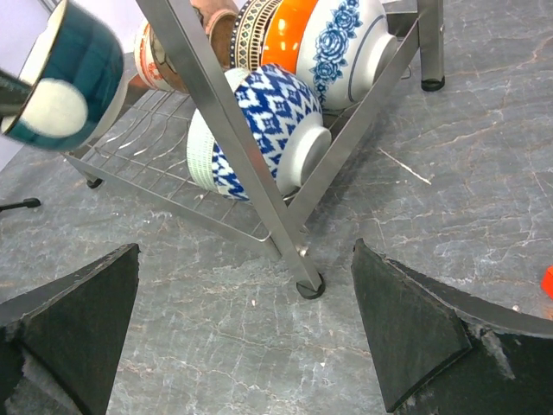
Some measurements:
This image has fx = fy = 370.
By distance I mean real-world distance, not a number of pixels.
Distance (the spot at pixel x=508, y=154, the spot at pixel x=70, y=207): 53.0 centimeters.
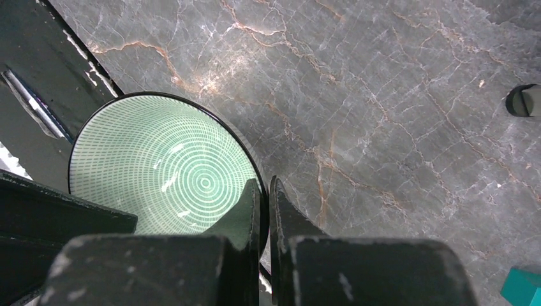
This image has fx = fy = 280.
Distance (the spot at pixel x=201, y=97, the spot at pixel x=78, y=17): 12.2 centimeters.
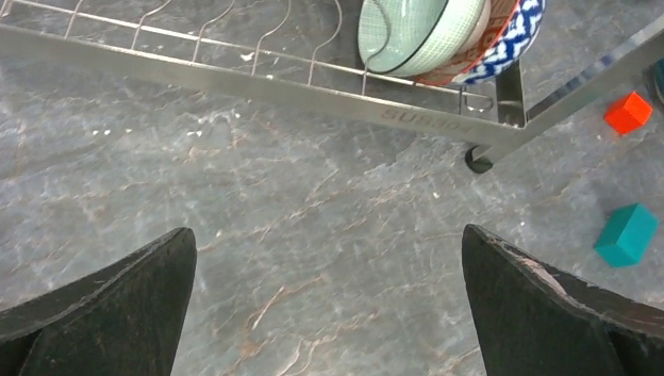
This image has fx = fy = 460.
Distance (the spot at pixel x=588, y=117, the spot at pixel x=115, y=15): 42.4 centimeters.
